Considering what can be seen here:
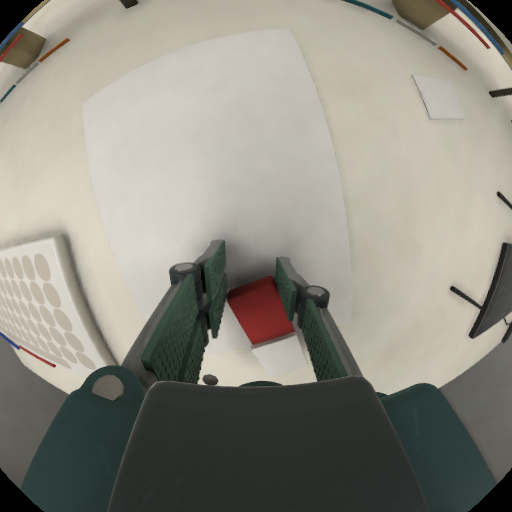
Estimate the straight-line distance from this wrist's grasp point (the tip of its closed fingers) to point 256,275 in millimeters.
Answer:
38

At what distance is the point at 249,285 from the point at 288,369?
0.120 metres

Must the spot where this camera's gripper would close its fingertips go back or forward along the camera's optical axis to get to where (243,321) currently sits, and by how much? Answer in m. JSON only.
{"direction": "forward", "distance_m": 0.020}

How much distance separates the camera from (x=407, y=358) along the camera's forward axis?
0.958 ft

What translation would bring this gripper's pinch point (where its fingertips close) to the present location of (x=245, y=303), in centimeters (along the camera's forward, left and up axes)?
(1.3, 0.6, -2.5)

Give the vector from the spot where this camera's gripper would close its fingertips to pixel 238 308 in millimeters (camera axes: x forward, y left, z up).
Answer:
(14, 13, -30)

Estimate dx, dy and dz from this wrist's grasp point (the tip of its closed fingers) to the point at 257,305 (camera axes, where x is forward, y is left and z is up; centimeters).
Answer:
(1.4, -0.6, -2.7)

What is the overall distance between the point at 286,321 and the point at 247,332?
1.67 inches

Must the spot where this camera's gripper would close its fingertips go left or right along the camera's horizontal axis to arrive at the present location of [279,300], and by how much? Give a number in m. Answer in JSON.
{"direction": "right", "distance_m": 0.027}

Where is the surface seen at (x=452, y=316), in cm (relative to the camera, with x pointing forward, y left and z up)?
(26.7, -42.1, -13.0)

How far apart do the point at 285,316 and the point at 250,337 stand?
0.045m

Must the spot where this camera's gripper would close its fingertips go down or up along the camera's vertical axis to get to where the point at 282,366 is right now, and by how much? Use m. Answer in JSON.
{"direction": "down", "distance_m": 0.110}

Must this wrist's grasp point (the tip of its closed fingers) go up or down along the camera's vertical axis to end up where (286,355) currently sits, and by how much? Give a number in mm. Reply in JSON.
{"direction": "down", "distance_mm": 91}

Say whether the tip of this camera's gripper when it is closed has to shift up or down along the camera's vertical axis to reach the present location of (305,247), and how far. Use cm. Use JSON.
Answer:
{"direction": "up", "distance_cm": 3.0}

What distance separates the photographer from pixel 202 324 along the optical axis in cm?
12.6

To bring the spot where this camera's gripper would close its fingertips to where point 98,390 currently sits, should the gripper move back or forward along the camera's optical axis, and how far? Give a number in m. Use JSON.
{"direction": "back", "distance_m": 0.142}

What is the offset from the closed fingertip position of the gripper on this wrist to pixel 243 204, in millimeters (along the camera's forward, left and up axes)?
(13, 8, 70)

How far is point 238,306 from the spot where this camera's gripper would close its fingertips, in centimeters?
3.3

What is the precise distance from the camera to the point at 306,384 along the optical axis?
0.022 meters

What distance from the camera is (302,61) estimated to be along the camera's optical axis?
136 mm
